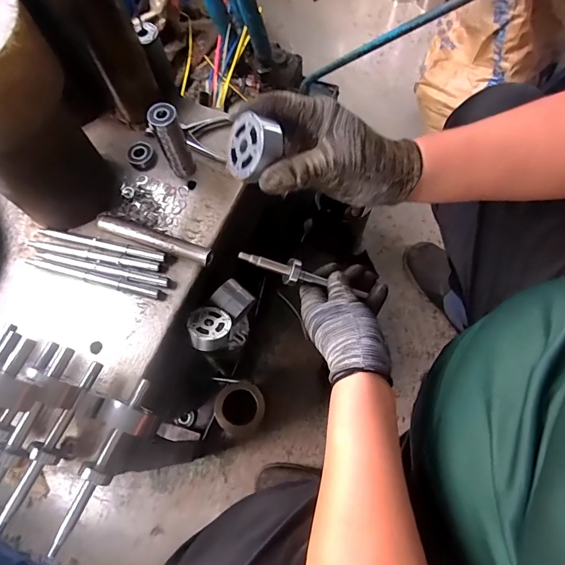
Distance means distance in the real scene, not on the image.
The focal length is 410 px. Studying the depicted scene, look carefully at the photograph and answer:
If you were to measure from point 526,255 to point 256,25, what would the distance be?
1.564 feet

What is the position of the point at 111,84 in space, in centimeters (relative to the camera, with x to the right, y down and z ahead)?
(-20.7, -23.9, 49.3)

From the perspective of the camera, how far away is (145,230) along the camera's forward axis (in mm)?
471

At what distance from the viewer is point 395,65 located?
3.774 feet

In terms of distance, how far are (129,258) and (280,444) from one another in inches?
20.09

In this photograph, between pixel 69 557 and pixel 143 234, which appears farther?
pixel 69 557

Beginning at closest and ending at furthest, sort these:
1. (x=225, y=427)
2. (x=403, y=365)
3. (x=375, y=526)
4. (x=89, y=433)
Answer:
(x=375, y=526) < (x=89, y=433) < (x=225, y=427) < (x=403, y=365)

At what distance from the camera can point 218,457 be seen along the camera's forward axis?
803mm

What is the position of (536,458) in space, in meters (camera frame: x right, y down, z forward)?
(0.188, 0.130, 0.302)

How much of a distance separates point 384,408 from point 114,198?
1.361ft

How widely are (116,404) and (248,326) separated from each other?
0.488 metres

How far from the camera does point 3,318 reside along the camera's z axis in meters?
0.456

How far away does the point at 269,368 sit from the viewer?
852 mm

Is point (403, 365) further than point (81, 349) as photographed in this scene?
Yes

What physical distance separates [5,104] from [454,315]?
0.774 metres

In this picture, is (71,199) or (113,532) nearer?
(71,199)

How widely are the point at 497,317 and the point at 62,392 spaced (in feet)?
1.386

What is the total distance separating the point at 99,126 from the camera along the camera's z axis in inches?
21.49

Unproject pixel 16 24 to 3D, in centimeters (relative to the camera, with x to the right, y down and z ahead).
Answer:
(-20.5, -19.9, 31.5)

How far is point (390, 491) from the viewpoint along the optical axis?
34.5cm

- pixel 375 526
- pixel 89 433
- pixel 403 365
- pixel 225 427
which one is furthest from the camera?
pixel 403 365

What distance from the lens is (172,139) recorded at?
462mm

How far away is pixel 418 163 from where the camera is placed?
1.171ft
